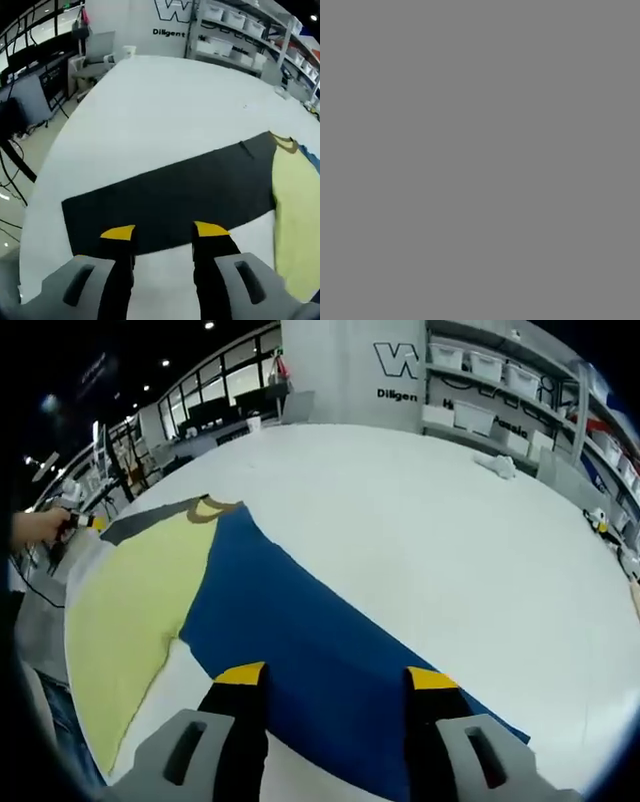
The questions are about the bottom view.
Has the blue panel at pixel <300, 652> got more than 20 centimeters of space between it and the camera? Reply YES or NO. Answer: NO
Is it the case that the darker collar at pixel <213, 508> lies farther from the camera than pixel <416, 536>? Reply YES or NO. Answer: YES
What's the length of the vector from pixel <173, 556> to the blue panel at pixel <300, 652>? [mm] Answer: I'd say 233 millimeters.
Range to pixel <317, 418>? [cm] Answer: Estimated at 202.4 centimeters.
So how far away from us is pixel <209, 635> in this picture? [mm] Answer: 161 millimeters or so.
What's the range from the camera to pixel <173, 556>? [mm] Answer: About 239 millimeters from the camera.
